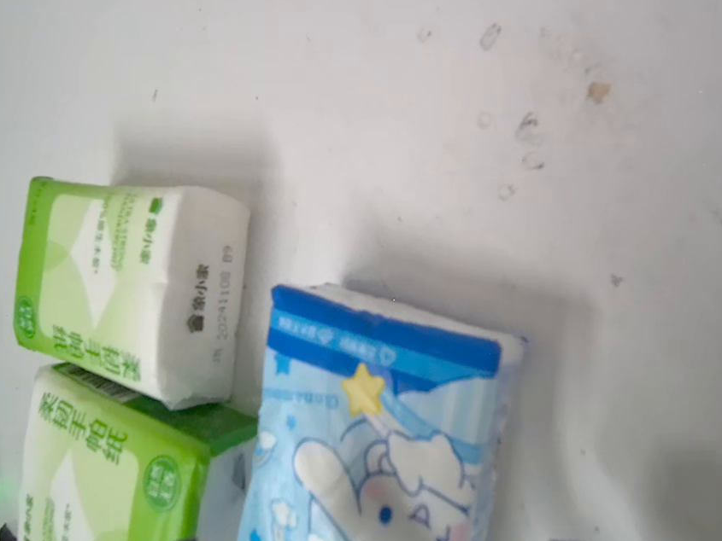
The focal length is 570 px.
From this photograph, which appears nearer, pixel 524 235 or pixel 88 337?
pixel 524 235

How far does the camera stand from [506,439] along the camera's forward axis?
0.12 m

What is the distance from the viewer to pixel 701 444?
0.342 ft

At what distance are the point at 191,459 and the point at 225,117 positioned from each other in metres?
0.09

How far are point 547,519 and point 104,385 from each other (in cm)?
12.5

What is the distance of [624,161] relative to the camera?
0.11 m

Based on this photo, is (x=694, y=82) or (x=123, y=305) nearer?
(x=694, y=82)

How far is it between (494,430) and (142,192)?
0.10 m

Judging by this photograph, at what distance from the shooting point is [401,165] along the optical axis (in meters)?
0.14

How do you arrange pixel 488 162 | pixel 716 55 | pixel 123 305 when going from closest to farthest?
pixel 716 55 → pixel 488 162 → pixel 123 305

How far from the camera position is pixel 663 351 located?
0.352ft

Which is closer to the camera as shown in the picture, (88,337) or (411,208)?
(411,208)

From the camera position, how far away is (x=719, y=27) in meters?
0.10

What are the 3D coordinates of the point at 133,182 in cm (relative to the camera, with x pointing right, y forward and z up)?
(-7.7, 19.3, 2.8)

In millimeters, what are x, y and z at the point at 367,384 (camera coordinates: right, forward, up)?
(1, 112, -20)

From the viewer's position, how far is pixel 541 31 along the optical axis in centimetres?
11.9

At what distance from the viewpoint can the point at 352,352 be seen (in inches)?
4.49

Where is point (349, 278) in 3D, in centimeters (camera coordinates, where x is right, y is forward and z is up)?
(-0.3, 14.5, -0.2)

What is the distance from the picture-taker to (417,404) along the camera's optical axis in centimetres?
10.7

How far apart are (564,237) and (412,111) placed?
4.5 centimetres

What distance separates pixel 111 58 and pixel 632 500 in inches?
7.91

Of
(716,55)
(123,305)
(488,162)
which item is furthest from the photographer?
(123,305)

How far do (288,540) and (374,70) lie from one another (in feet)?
0.33
